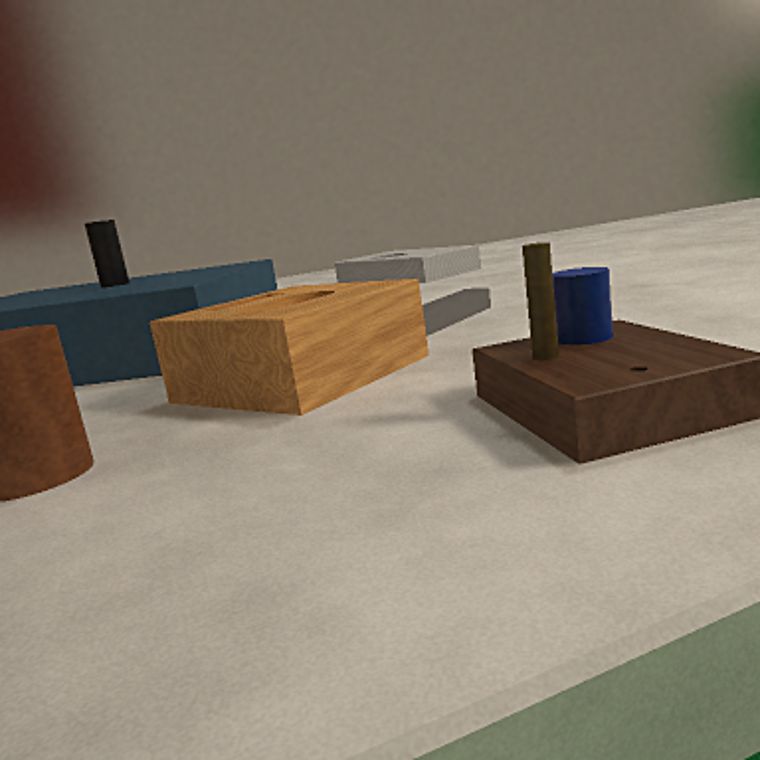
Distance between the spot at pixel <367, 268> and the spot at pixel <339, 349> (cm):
33
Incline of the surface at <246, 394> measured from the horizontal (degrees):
90
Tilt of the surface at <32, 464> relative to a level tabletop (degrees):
90
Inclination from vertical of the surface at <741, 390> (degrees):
0
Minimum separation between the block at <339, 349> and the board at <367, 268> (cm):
21
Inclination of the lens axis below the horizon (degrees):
14
